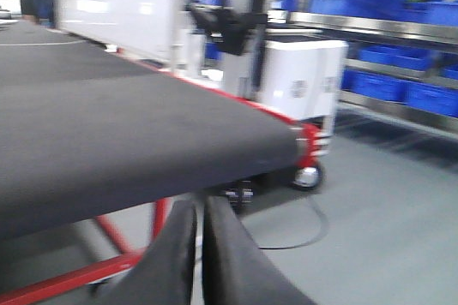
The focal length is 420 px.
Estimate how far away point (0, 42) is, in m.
1.74
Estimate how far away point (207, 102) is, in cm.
103.3
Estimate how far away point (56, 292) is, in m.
1.35
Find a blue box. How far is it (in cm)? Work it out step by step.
Location: (439, 100)
Opposite edges: (442, 114), (446, 88)
Span in the image = sqrt((446 - 442)^2 + (114 - 88)^2) = 26 px
Real span ≈ 16.8 cm
Distance = focal length * real span / span in the image = 420 * 16.8 / 26 = 271.4 cm
